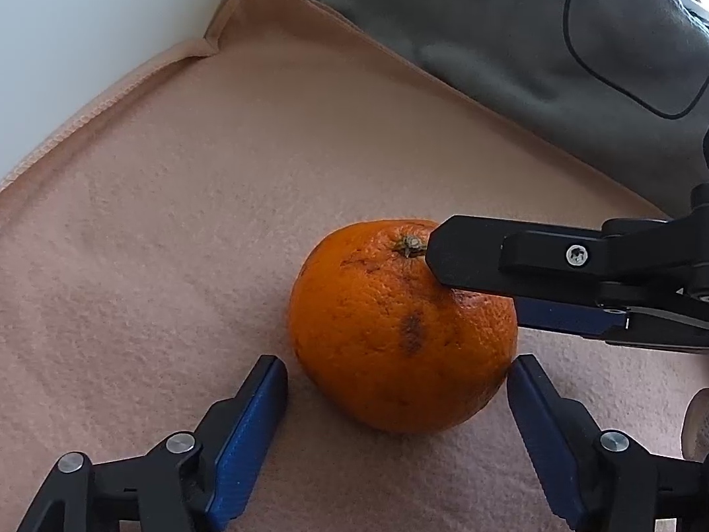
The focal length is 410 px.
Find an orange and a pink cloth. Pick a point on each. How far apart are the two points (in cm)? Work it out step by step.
Orange: pixel (407, 354), depth ≈ 9.8 cm
Pink cloth: pixel (117, 289), depth ≈ 11.1 cm
Difference across the image ≈ 9.6 cm
Depth difference = 11.1 - 9.8 = 1.3 cm
Distance = √(difference across the image² + depth difference²) = √(9.6² + 1.3²) = 9.7 cm
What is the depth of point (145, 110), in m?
0.168
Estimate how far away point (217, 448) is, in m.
0.071
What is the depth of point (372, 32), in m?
0.289
